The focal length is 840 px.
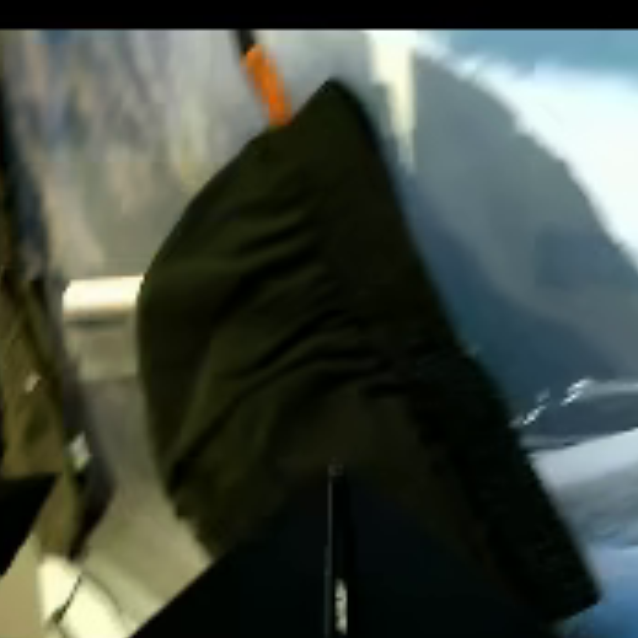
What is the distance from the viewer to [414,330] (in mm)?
483

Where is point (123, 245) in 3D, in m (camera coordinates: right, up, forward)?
(-0.176, 0.067, 0.758)

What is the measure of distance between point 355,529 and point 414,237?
0.37 metres

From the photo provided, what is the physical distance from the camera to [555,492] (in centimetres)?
43.4

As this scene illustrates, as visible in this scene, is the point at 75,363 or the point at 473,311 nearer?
the point at 473,311

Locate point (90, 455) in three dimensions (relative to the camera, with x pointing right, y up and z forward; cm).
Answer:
(-24.0, -14.3, 86.4)

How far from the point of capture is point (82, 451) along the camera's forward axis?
0.88m

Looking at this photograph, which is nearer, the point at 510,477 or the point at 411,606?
the point at 411,606

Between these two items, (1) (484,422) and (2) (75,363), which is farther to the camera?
(2) (75,363)

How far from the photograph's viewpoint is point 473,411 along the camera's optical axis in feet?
1.50

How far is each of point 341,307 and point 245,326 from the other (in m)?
0.06

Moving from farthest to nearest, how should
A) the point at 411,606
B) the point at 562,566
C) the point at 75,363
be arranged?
the point at 75,363 > the point at 562,566 > the point at 411,606

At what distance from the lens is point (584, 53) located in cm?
40.6

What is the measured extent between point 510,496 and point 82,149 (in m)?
0.55

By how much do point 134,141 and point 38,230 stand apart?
0.24 metres

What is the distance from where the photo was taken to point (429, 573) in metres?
0.11

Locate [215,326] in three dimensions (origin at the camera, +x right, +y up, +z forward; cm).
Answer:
(-6.5, -0.5, 52.9)

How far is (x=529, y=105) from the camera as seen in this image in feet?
1.41

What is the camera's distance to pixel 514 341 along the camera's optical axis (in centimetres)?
44.4

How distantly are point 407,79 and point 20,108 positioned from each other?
56.9 cm

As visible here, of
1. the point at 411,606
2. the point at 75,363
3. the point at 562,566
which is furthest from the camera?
the point at 75,363

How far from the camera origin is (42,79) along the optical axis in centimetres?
85.4

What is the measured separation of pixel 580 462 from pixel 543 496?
1.05 inches
